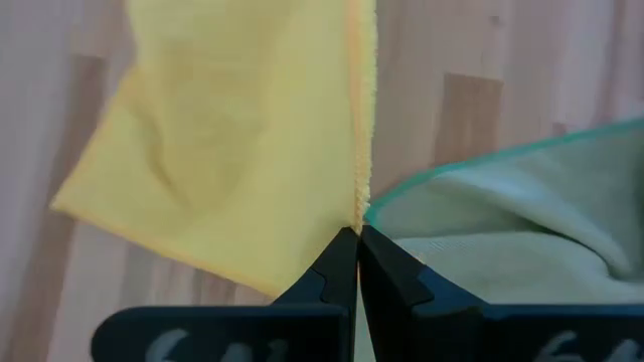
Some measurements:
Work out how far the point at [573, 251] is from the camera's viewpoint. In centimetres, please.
~24.4 centimetres.
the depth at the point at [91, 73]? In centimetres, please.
~25.7 centimetres.
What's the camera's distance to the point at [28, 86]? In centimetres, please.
~25.7 centimetres.
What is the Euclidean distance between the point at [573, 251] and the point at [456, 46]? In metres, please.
~0.181 metres.
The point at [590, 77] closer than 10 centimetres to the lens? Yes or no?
No.
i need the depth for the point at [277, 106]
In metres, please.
~0.249 metres.
